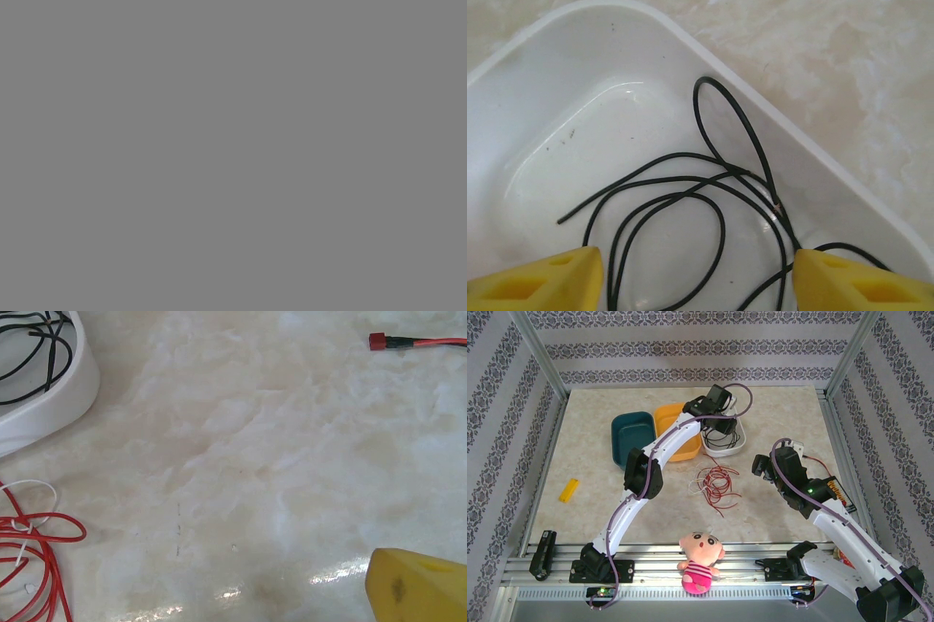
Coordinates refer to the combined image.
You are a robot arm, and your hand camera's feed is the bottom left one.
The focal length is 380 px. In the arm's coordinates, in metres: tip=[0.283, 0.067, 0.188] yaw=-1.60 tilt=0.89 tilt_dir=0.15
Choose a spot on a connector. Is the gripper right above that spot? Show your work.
Connector: at (378, 342)
Spot straight below the gripper: (235, 583)
Error right in the picture ≈ 0.123 m
Error up in the picture ≈ 0.174 m
Picture right, in the arm's axes = (cos(yaw), sin(yaw)) = (cos(-1.60), sin(-1.60)) = (-0.029, -1.000)
Picture up, in the arm's axes = (-sin(yaw), cos(yaw)) = (1.000, -0.029)
Move = error right × picture right + error up × picture up = 0.123 × (-0.029, -1.000) + 0.174 × (1.000, -0.029) = (0.170, -0.128) m
New position = tip + move = (0.283, 0.067) + (0.170, -0.128) = (0.453, -0.061) m
Length of the move = √(0.170² + (-0.128)²) = 0.213 m
Lined up (within 0.02 m)? 0.213 ≥ 0.02, so no
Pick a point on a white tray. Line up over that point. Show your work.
White tray: at (54, 408)
Spot straight below the gripper: (235, 583)
Error right in the picture ≈ -0.123 m
Error up in the picture ≈ 0.119 m
Picture right, in the arm's axes = (cos(yaw), sin(yaw)) = (cos(-1.60), sin(-1.60)) = (-0.029, -1.000)
Picture up, in the arm's axes = (-sin(yaw), cos(yaw)) = (1.000, -0.029)
Move = error right × picture right + error up × picture up = -0.123 × (-0.029, -1.000) + 0.119 × (1.000, -0.029) = (0.123, 0.120) m
New position = tip + move = (0.283, 0.067) + (0.123, 0.120) = (0.406, 0.187) m
Length of the move = √(0.123² + 0.120²) = 0.172 m
Lined up before moving (within 0.02 m)? 0.172 ≥ 0.02, so no
